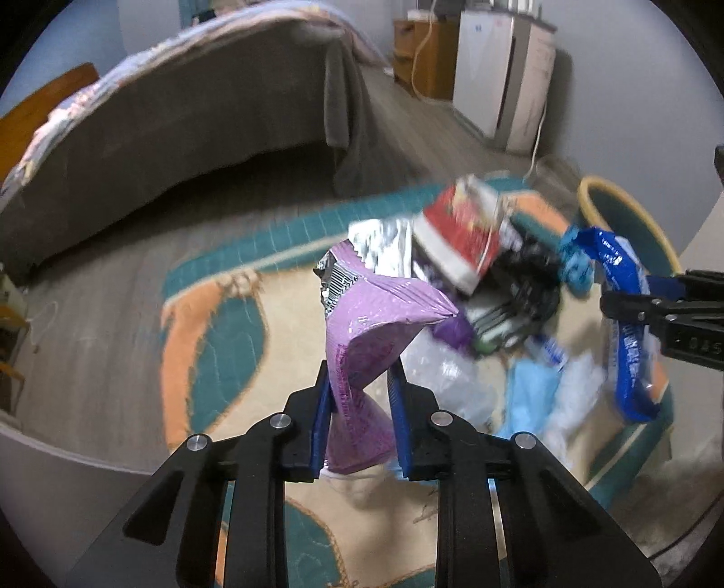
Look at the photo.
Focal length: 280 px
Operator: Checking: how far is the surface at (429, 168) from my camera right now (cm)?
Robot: Estimated at 77.8cm.
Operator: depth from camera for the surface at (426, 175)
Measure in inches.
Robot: 29.8in, roughly.
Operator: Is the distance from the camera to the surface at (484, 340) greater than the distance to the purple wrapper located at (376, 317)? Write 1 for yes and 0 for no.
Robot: 1
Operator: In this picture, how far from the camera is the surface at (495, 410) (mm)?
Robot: Roughly 193mm from the viewpoint.
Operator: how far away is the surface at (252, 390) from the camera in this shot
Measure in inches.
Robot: The surface at (252, 390) sits about 8.1in away.
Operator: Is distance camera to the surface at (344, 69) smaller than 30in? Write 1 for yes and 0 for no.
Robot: 1
